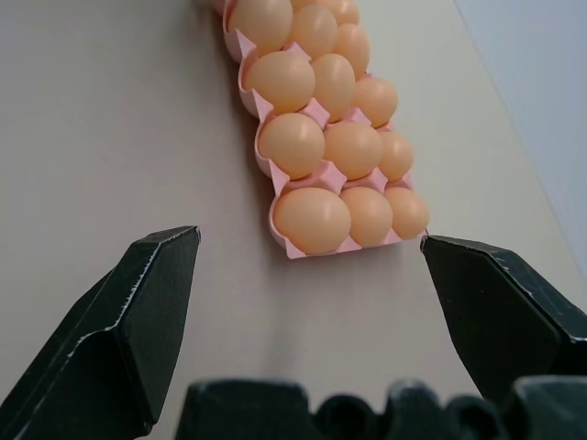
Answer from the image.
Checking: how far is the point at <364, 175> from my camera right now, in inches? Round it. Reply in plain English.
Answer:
From where the picture was taken, the point at <364, 175> is about 10in away.
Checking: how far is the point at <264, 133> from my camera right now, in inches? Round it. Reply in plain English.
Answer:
From where the picture was taken, the point at <264, 133> is about 9in away.
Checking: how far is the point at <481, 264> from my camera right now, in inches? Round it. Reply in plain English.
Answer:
From where the picture was taken, the point at <481, 264> is about 3in away.
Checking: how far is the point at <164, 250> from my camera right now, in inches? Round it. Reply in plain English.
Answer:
From where the picture was taken, the point at <164, 250> is about 3in away.
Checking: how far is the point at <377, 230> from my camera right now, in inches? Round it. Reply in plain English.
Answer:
From where the picture was taken, the point at <377, 230> is about 9in away.
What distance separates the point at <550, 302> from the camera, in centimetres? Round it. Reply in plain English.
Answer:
From where the picture was taken, the point at <550, 302> is about 6cm away.
